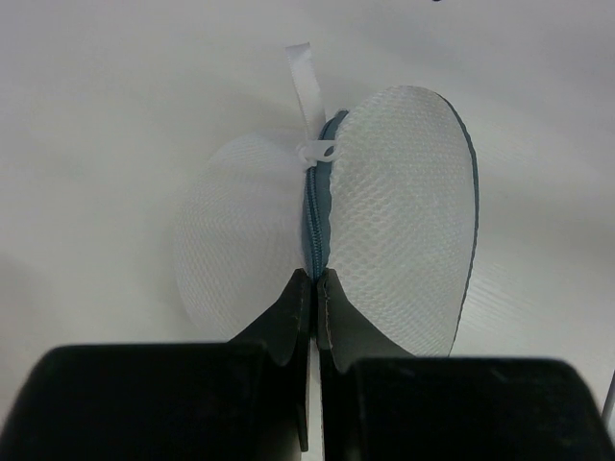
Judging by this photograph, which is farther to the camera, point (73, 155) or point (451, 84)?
point (451, 84)

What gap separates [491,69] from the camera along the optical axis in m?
0.361

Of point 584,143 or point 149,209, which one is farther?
point 584,143

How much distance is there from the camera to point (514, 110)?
13.82 inches

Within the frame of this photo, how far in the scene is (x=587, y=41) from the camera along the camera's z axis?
0.377 metres

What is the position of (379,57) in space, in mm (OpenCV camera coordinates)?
(64, -167, 357)

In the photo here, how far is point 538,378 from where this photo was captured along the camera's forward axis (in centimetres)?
3.2

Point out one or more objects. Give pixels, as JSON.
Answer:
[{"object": "blue-grey zipper", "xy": [315, 216]}]

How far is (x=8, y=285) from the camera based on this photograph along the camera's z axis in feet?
0.936

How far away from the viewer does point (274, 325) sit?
0.090 metres

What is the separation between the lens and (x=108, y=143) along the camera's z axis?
320 millimetres

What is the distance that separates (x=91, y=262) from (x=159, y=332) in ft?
0.257

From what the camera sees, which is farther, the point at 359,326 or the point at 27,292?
the point at 27,292

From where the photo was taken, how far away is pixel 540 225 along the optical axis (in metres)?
0.323

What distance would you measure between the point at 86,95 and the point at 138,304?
0.195m

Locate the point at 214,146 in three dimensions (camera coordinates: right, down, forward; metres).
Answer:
(-0.085, -0.073, 0.324)

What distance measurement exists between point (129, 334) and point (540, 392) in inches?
11.92

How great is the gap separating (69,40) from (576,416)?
1.450ft
